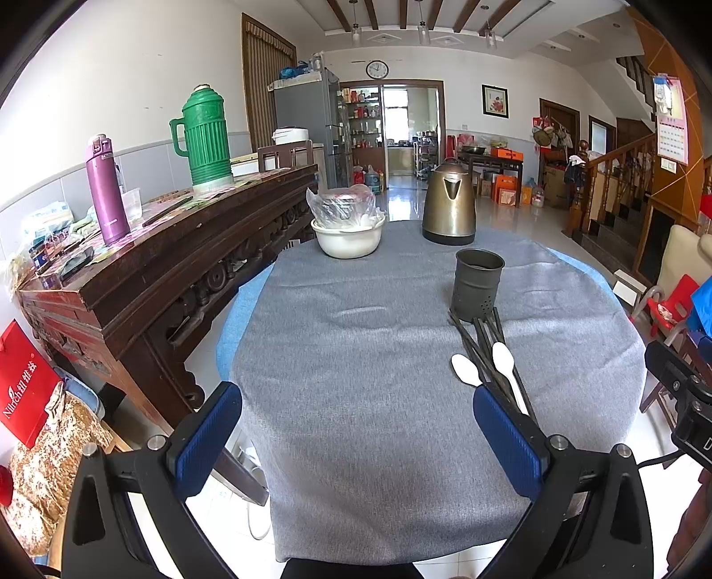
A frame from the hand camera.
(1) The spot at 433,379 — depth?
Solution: Around 0.331 m
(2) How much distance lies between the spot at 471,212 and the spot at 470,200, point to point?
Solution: Around 0.035 m
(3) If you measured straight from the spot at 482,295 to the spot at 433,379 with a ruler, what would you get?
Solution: Around 0.156 m
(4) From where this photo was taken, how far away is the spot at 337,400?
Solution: Around 0.315 m
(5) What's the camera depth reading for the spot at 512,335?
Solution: Around 0.381 m
